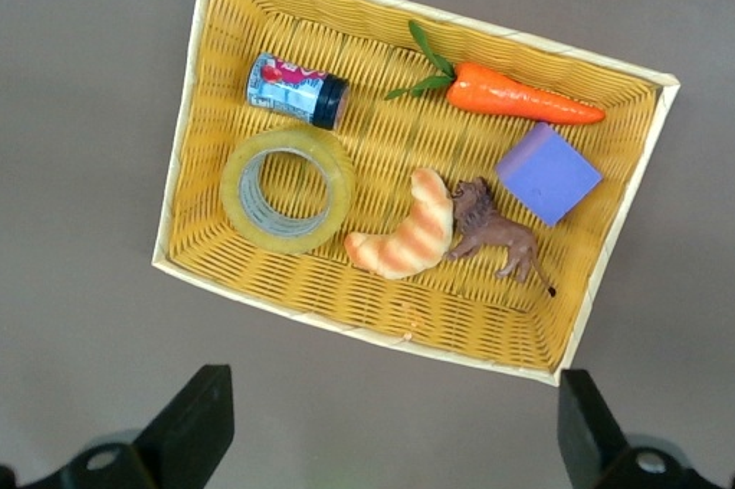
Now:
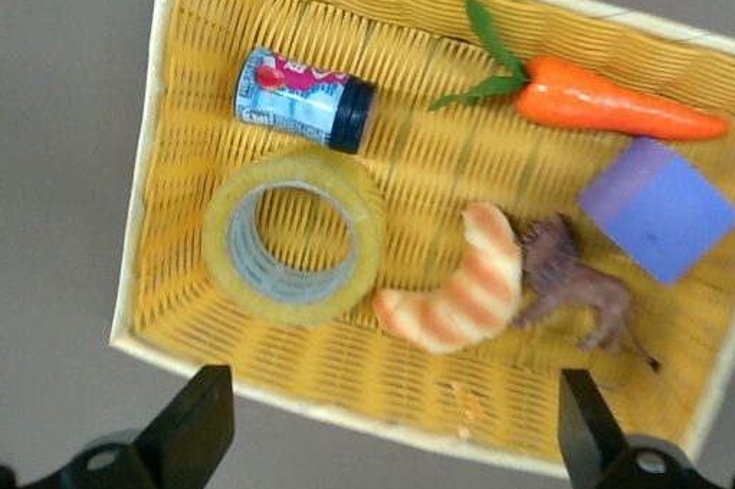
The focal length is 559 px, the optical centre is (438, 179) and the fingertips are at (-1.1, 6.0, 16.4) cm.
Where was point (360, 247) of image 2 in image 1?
[333, 196]
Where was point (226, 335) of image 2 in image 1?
[236, 262]
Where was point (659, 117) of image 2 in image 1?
[550, 106]
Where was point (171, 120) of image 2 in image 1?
[201, 103]
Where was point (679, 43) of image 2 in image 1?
[555, 55]
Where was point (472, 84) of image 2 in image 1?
[418, 80]
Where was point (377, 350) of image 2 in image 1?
[347, 278]
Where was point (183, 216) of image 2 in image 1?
[206, 174]
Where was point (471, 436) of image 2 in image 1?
[412, 338]
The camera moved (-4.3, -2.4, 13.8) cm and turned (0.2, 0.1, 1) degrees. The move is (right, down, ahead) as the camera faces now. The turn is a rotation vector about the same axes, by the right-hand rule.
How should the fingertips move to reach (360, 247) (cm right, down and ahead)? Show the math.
Same point in image 1: (333, 196)
Lens distortion: small
Corrected for the turn = (333, 196) rotated by (-0.2, -0.1, -1) degrees = (332, 200)
Shift in y = 200 - 247 = -47 px
Pixels from centre = 200 - 179 = 21 px
Depth = (focal length * move down - pixels from centre * move ahead) / shift = (559 * (-2.4) - 21 * 13.8) / (-47) = (-1341.6 - 289.8) / (-47) = -1631.4 / (-47) = 34.7 cm
Right of the camera = (x - centre x) * depth / focal length = (360 - 438) * 34.7 / 559 = -4.8 cm
Down from the camera = (y - centre y) * depth / focal length = (247 - 179) * 34.7 / 559 = 4.2 cm
Offset = (right, down, depth) - fingertips = (-4.8, 4.2, 34.7) - (-1.1, 6.0, 16.4) = (-3.7, -1.8, 18.3) cm
Is that point where the fingertips would close? no
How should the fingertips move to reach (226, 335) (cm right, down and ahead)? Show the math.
Same point in image 1: (236, 262)
Lens distortion: small
Corrected for the turn = (236, 262) rotated by (-0.2, -0.1, -1) degrees = (236, 268)
Shift in y = 268 - 335 = -67 px
Pixels from centre = 268 - 179 = 89 px
Depth = (focal length * move down - pixels from centre * move ahead) / shift = (559 * (-2.4) - 89 * 13.8) / (-67) = (-1341.6 - 1228.2) / (-67) = -2569.8 / (-67) = 38.4 cm
Right of the camera ≈ -14.7 cm
Down from the camera ≈ 10.9 cm
Offset = (right, down, depth) - fingertips = (-14.7, 10.9, 38.4) - (-1.1, 6.0, 16.4) = (-13.6, 4.9, 22.0) cm
Is that point where the fingertips would close? no
